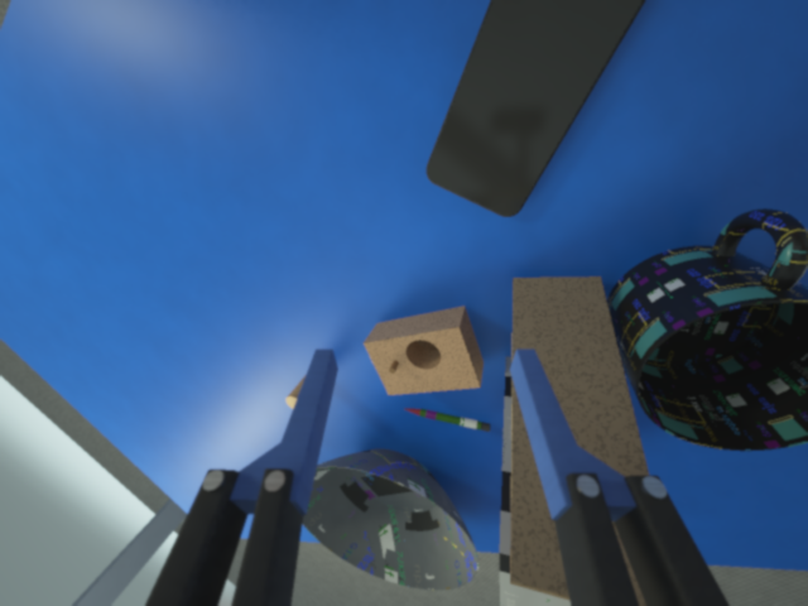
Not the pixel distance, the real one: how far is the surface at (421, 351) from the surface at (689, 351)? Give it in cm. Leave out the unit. 20.1
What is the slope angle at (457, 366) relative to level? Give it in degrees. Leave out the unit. 0
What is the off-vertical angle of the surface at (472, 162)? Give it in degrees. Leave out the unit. 90
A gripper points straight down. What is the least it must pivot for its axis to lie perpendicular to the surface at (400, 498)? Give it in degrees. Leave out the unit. 0
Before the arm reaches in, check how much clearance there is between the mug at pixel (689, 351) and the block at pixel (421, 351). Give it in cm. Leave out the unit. 9.9
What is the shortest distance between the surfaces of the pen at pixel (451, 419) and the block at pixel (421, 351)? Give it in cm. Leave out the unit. 4.7
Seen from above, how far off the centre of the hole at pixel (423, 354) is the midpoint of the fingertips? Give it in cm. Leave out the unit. 9.8
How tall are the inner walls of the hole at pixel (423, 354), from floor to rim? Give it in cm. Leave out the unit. 2.8
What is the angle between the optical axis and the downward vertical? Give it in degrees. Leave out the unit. 33
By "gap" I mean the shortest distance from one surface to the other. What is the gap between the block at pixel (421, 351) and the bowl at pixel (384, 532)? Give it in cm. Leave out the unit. 8.0
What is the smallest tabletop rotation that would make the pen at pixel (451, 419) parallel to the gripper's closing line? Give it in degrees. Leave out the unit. 0
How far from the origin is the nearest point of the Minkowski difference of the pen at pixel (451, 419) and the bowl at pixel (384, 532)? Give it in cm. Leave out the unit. 5.6
